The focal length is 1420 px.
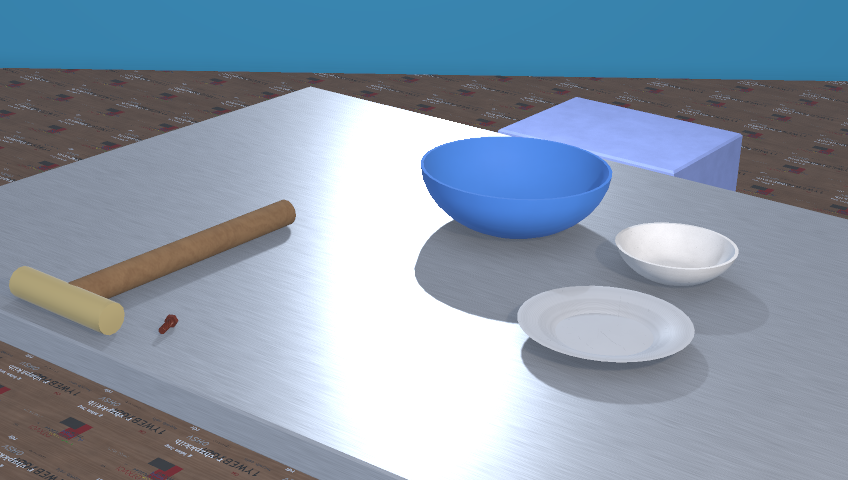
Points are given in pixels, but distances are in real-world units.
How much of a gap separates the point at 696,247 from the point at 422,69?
3.48 m

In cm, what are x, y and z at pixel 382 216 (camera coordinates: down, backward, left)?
(-2.3, -138.6, 4.0)

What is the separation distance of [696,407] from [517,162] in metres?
0.45

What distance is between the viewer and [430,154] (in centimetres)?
138.8

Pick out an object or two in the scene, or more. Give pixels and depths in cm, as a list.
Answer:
- hammer (141, 270): 119.8 cm

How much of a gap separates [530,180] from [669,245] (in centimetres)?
18.4

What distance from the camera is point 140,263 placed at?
47.28 inches

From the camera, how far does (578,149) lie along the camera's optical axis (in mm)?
1414

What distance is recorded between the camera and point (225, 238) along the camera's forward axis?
4.178 ft

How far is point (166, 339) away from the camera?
1122mm

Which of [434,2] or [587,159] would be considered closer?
[587,159]

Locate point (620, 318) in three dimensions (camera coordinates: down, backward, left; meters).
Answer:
(0.065, -1.179, -0.163)

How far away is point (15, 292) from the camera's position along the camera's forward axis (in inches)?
46.11

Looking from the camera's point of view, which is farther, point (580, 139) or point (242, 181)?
point (580, 139)

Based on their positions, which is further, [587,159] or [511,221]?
[587,159]

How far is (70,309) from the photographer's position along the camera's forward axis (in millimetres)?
1131

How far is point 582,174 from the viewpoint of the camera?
140.7cm

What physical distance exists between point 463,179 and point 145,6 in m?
3.37
